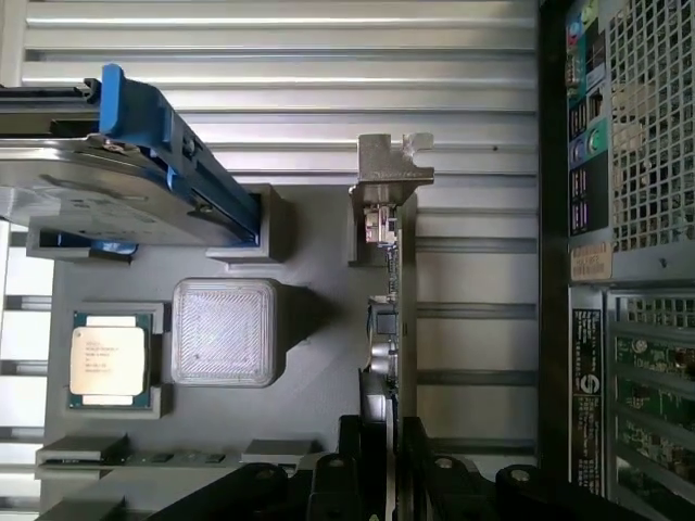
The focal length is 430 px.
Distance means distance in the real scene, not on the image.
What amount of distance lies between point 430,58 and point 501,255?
0.132 metres

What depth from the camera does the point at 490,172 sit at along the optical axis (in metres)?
0.262

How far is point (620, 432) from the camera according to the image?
0.222 m

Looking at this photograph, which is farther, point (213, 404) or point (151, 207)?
point (213, 404)

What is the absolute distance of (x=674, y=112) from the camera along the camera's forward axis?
0.158 metres

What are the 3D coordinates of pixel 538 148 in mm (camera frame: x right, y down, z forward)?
(110, -68, 244)

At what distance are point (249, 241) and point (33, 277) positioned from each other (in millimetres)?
153

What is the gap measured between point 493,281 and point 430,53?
0.149 m

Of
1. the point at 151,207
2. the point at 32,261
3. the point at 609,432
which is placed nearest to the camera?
the point at 151,207

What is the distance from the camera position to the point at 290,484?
92 mm

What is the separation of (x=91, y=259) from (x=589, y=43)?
292mm

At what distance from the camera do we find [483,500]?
83 mm

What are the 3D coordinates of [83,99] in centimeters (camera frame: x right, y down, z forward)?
(-6.6, -4.2, 10.6)

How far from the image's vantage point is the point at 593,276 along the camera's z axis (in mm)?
210

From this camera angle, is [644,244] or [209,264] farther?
[209,264]

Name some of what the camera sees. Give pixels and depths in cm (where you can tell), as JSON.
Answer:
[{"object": "gpu", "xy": [393, 277]}, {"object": "grey fixture", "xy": [315, 369], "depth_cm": 24.9}, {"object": "hard drive", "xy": [109, 178], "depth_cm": 12.5}, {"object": "ribbed grey block", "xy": [225, 330], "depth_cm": 11.0}, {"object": "square silver chip", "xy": [109, 363], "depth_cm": 23.7}]

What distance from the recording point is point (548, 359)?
23.3cm

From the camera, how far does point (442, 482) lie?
0.298 ft
